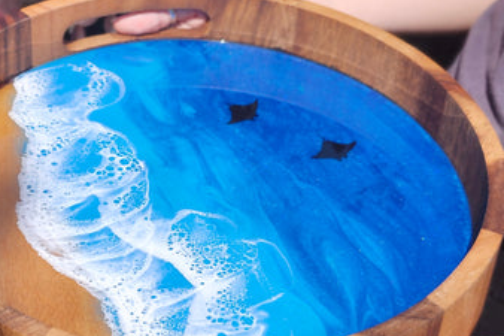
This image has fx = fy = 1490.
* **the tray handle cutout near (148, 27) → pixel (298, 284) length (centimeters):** 25
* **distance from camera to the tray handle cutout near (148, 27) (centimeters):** 102
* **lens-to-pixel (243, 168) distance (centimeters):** 94
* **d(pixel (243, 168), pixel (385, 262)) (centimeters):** 12
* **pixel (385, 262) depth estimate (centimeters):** 87
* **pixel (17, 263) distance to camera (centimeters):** 85
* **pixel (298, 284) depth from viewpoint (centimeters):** 85
